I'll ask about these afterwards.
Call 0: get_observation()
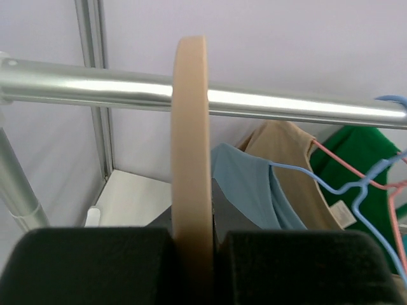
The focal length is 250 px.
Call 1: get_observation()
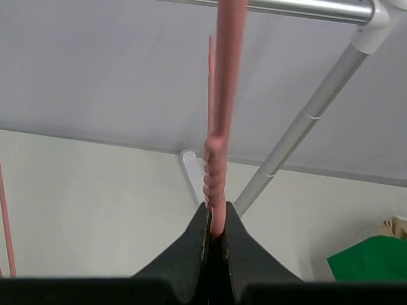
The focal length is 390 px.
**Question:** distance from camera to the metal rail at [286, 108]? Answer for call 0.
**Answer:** approximately 15.0 cm

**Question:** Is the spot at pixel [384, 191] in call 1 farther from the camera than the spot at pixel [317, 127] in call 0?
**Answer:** yes

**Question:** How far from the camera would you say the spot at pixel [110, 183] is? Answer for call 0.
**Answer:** approximately 66.4 cm

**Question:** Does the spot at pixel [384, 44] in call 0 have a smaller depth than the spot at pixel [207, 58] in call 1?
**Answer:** yes

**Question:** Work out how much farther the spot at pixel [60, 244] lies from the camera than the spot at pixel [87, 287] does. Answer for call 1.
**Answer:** approximately 61.3 cm

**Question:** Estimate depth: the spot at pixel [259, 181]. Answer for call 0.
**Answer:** approximately 32.4 cm

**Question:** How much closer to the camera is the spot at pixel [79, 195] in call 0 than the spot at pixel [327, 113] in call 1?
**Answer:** 20.0 cm

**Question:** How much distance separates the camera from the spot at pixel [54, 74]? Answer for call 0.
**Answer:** approximately 11.7 cm

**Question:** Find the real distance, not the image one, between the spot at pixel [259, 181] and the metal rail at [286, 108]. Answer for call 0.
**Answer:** approximately 18.6 cm

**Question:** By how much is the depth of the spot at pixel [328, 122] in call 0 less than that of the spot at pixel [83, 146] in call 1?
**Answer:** 60.3 cm

